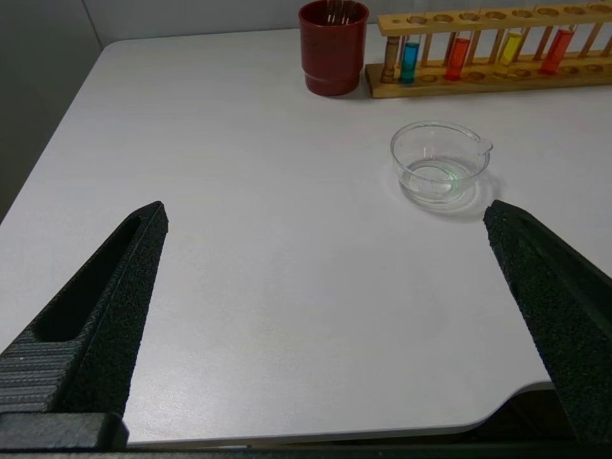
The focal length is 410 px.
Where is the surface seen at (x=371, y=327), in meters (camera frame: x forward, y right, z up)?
(0.306, 0.049, -0.073)

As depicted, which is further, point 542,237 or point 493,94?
point 493,94

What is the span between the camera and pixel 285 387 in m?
0.280

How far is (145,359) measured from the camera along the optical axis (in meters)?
0.296

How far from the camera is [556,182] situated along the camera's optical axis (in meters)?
0.399

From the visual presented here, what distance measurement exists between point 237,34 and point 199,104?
0.197 meters

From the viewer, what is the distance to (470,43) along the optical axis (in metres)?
0.485

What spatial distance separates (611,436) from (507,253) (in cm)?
5.0

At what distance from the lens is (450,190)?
0.383 meters

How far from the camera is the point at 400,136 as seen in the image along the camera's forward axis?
16.51 inches

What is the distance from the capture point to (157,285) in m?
0.339

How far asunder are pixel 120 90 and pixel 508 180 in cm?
49.5

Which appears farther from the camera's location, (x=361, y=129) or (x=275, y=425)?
(x=361, y=129)

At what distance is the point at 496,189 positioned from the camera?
1.298 ft

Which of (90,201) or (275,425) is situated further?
(90,201)

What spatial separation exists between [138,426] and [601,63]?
628 millimetres

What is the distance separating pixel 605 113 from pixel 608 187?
130 millimetres

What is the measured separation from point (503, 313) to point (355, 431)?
14.2cm

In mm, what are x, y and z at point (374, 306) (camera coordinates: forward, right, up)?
(318, 52, -59)

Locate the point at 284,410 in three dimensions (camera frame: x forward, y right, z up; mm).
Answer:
(270, -14, -119)

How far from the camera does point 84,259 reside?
36.2 centimetres

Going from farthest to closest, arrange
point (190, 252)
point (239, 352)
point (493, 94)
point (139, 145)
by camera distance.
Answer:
point (493, 94), point (139, 145), point (190, 252), point (239, 352)

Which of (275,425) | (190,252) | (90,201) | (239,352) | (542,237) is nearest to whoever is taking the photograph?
(542,237)
